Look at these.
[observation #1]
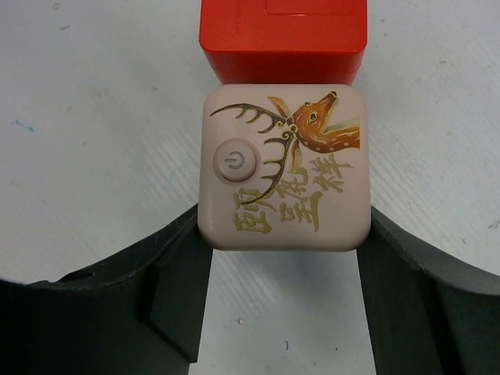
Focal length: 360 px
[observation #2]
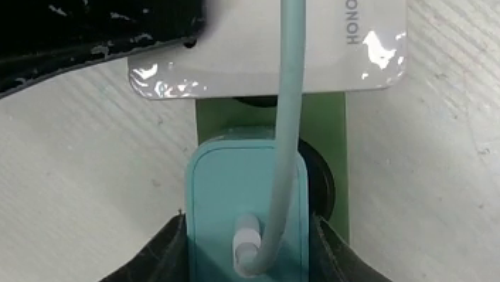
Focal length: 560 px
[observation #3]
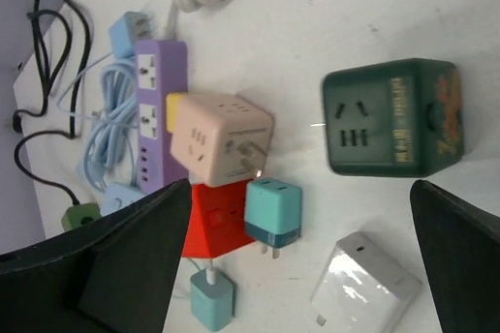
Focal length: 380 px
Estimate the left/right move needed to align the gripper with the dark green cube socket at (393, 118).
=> Looks like 43 millimeters right.
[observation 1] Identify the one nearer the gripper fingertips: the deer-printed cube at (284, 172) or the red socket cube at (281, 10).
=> The deer-printed cube is the nearer one.
